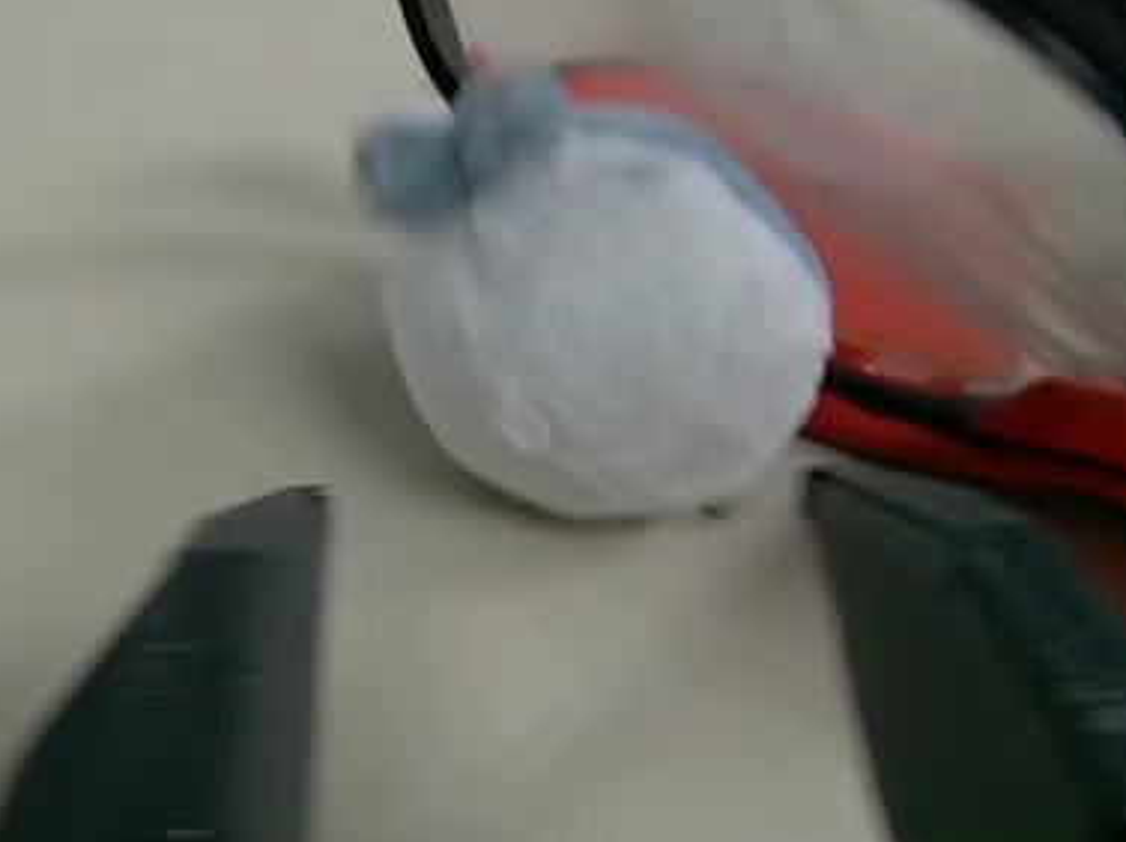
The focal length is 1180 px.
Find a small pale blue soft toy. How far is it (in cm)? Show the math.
Location: (610, 315)
Edges: (563, 86), (649, 514)
Size in pixels = sqrt((649 - 563)**2 + (514 - 86)**2) = 437 px
True size ~ 7.0 cm
Depth = focal length * true size / size in pixels = 1180 * 7.0 / 437 = 18.9 cm
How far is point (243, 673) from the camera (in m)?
0.07
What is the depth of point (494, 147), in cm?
17.8
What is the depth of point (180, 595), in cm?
7.6
